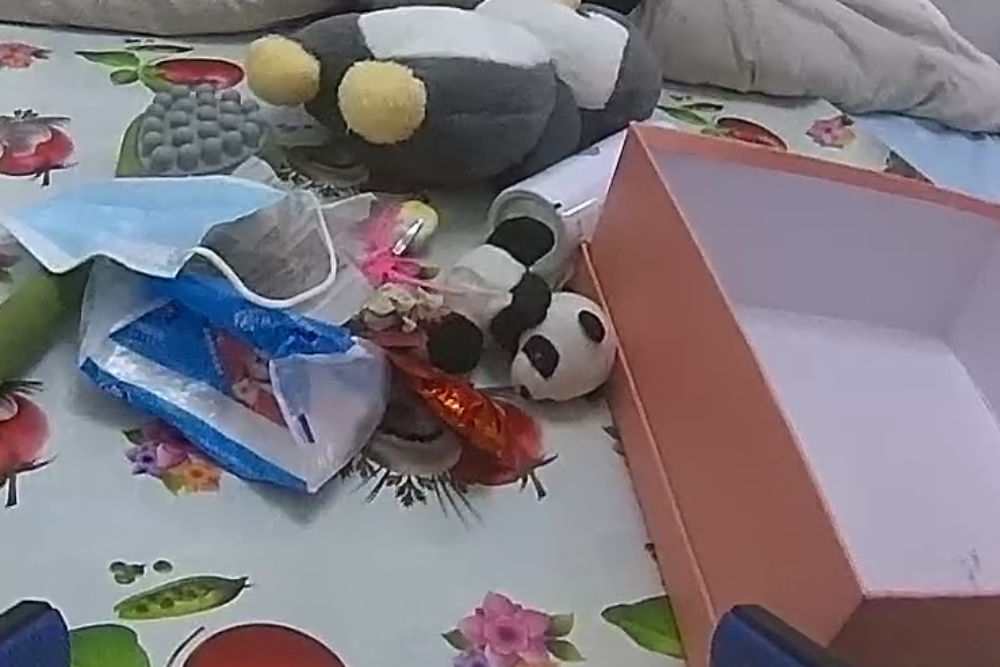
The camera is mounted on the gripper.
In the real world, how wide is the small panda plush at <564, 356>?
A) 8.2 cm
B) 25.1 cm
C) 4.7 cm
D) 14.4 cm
C

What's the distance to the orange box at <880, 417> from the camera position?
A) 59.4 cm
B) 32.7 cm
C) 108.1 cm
A

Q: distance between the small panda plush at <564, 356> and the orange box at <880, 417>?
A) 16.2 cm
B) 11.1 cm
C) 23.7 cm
C

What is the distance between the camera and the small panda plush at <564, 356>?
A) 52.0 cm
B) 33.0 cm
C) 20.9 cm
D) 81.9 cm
A

